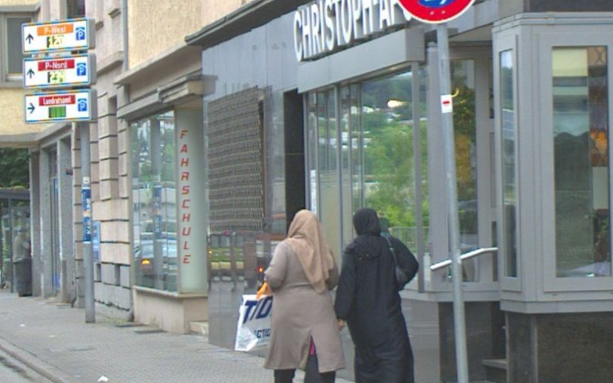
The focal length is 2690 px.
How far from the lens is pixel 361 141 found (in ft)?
78.4

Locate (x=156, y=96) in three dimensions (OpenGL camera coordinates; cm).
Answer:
(-224, 140, -4001)

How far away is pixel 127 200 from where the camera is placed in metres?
46.6

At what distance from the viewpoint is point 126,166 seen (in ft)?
153

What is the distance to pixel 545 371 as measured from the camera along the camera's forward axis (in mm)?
20322

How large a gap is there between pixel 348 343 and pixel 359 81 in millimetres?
4387

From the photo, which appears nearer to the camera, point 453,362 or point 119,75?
point 453,362

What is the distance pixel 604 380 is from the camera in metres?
18.1

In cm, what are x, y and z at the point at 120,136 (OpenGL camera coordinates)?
(-338, 99, -4868)

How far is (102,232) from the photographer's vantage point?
171ft

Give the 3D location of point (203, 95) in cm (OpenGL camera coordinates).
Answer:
(-137, 127, -3583)

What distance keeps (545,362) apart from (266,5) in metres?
9.54

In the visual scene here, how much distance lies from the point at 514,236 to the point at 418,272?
873mm

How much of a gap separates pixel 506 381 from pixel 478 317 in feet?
1.80

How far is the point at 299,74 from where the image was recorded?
2832cm

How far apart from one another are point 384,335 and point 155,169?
71.8 ft

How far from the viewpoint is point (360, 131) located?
23908mm

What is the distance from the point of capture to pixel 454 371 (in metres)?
21.0

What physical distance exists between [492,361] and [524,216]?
99.6 inches
